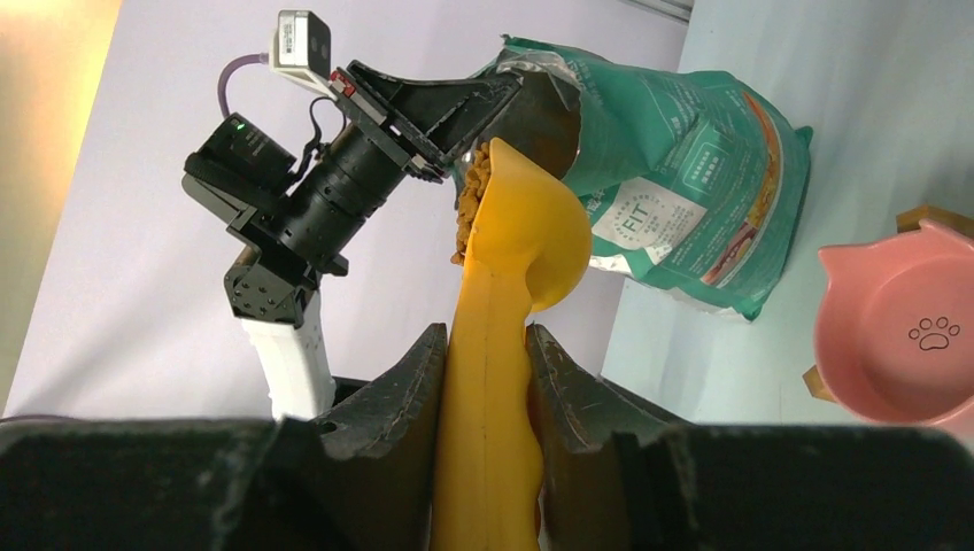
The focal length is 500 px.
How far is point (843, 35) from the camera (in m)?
0.496
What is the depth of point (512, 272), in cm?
15.1
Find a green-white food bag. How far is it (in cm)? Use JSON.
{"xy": [688, 175], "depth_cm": 32.6}
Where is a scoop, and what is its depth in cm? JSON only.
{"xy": [528, 247], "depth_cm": 16.5}
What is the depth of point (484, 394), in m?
0.109
